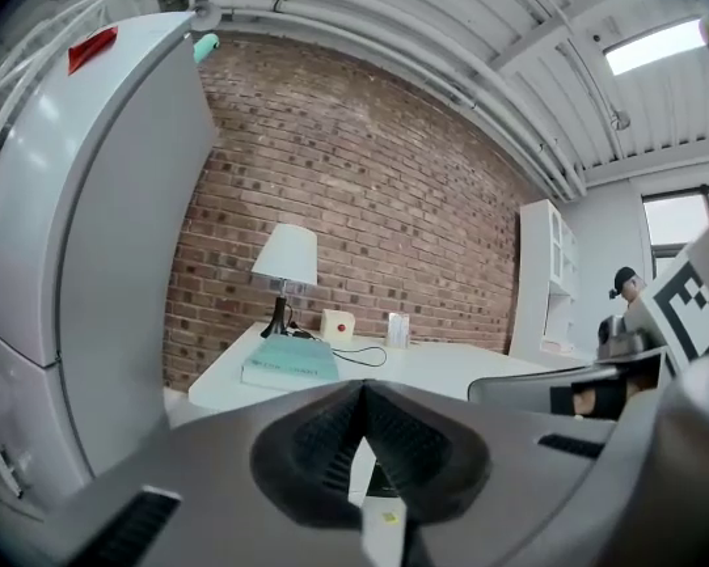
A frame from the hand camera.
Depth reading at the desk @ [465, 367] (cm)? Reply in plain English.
Maybe 59.9 cm.
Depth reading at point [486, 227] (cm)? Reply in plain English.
Maybe 121.0 cm.
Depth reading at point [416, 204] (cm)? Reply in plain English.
Maybe 100.5 cm.
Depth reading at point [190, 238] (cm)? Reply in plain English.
Maybe 66.2 cm.
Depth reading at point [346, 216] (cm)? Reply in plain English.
Maybe 87.8 cm.
